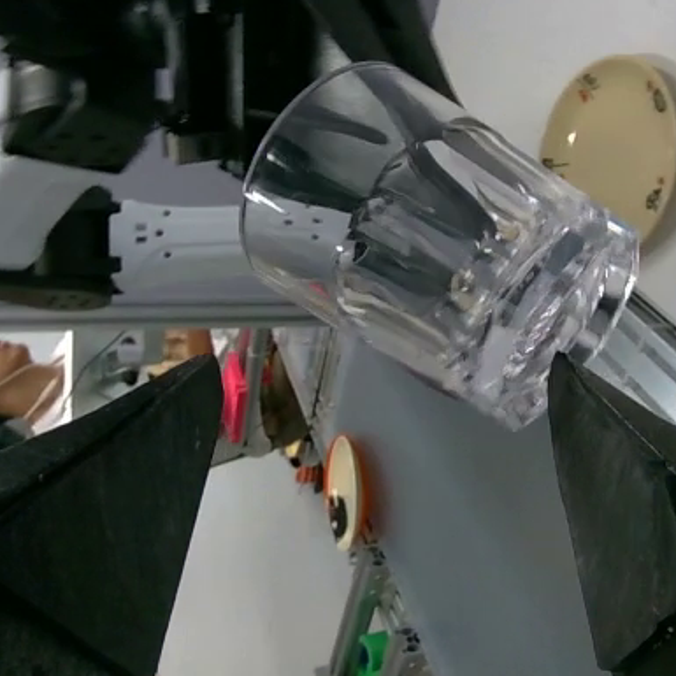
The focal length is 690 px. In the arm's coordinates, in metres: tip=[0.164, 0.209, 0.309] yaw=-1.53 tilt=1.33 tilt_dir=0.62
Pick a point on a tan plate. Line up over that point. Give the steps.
Tan plate: pixel (610, 143)
Going straight down, the gripper lands: right of the picture
Gap right in the picture ≈ -0.264 m
Gap up in the picture ≈ 0.148 m
Picture right, in the arm's axes = (cos(yaw), sin(yaw)) = (cos(-1.53), sin(-1.53)) = (0.041, -0.999)
Picture up, in the arm's axes = (-sin(yaw), cos(yaw)) = (0.999, 0.041)
Move = gap right · picture right + gap up · picture up = -0.264 · (0.041, -0.999) + 0.148 · (0.999, 0.041) = (0.137, 0.270) m
New position = tip + move = (0.164, 0.209) + (0.137, 0.270) = (0.301, 0.479) m
Length of the move = √(0.137² + 0.270²) = 0.303 m
Lined up to begin with (within 0.02 m)? 0.303 ≥ 0.02, so no
